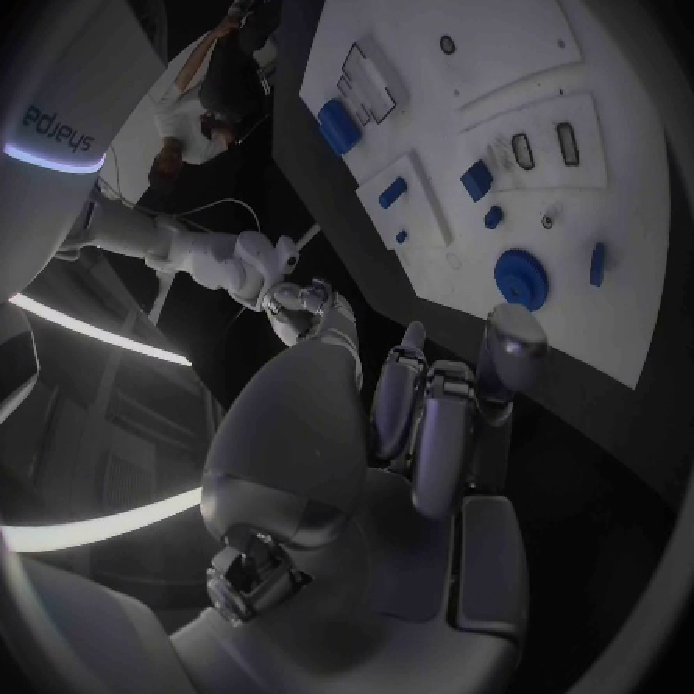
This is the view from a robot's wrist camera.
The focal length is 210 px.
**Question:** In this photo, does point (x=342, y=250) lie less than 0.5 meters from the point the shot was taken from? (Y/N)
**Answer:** N

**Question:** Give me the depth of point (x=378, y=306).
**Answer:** 771 millimeters

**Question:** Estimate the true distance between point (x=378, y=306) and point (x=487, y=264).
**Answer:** 556 millimeters

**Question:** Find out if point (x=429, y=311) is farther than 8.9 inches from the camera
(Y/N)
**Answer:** Y

